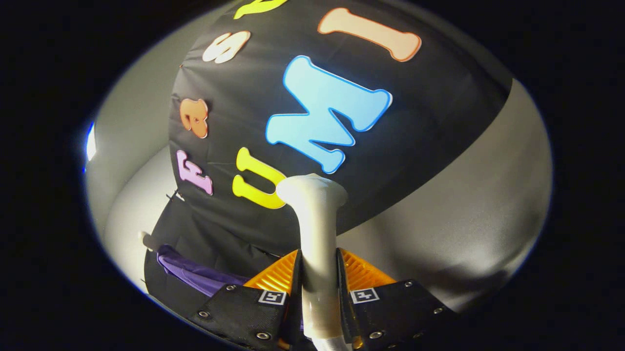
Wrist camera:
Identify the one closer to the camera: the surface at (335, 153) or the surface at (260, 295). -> surface at (260, 295)
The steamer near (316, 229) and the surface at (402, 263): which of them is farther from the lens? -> surface at (402, 263)
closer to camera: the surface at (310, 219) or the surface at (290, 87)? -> surface at (310, 219)
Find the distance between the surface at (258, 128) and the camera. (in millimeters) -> 501
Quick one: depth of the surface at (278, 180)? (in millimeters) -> 624
